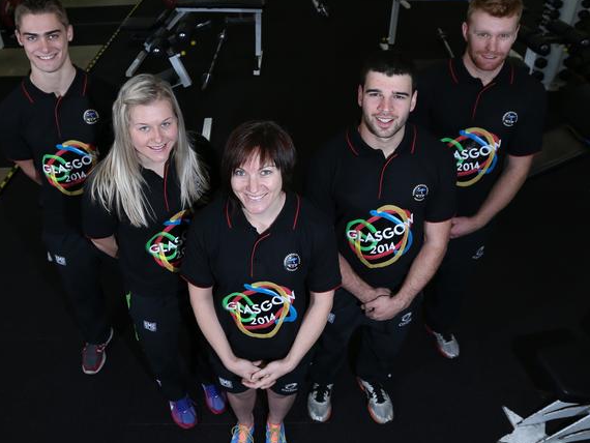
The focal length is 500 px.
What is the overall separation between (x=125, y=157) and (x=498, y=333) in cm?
227

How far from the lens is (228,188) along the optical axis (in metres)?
1.56

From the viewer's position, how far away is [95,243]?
1939 mm

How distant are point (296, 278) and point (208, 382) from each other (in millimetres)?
1010

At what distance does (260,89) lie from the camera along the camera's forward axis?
18.3 feet

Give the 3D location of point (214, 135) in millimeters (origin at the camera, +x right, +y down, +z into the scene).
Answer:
(-766, -823, 4741)

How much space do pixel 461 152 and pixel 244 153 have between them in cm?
105

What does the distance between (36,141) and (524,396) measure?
2575mm

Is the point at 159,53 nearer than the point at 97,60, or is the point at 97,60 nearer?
the point at 159,53

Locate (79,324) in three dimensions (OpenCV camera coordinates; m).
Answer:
(-1.17, 0.56, 2.67)

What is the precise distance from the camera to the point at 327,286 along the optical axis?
1.70 m

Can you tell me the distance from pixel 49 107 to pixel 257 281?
115 centimetres

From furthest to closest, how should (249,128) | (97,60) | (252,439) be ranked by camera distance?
(97,60), (252,439), (249,128)

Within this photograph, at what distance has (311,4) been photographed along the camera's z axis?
26.6 feet

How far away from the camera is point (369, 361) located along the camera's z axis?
234cm

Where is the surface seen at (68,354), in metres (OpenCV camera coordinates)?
(-1.24, 0.73, 2.69)

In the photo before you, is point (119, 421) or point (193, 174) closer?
point (193, 174)

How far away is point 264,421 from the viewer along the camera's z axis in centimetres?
239

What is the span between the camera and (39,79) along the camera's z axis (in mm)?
1973

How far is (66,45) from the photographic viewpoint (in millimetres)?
2041

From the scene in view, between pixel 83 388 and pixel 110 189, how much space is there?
53.1 inches

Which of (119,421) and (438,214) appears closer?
(438,214)

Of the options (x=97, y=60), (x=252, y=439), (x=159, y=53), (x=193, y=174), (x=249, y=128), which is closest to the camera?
(x=249, y=128)
